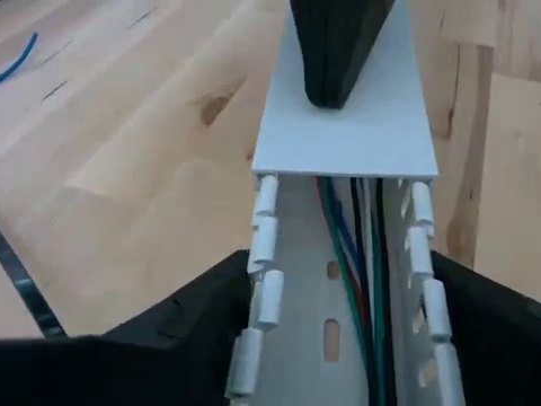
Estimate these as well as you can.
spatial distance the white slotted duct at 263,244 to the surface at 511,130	15.0 cm
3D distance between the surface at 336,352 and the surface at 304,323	1.3 cm
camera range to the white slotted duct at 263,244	8.8 cm
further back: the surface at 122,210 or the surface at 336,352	The surface at 122,210
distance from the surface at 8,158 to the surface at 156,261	10.1 cm
